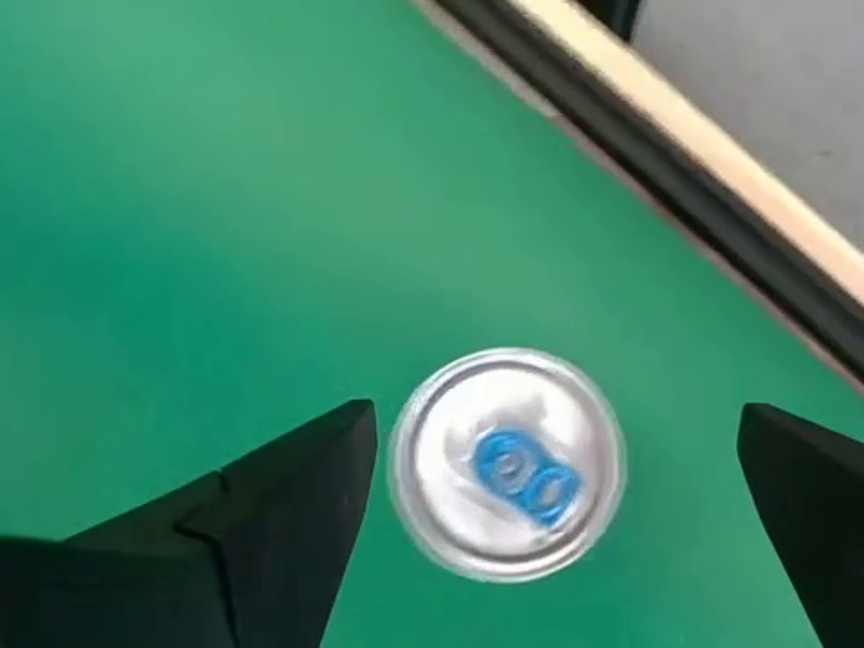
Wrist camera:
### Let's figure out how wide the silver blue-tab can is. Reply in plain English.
0.054 m

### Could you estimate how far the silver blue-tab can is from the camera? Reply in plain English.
It's roughly 0.131 m from the lens.

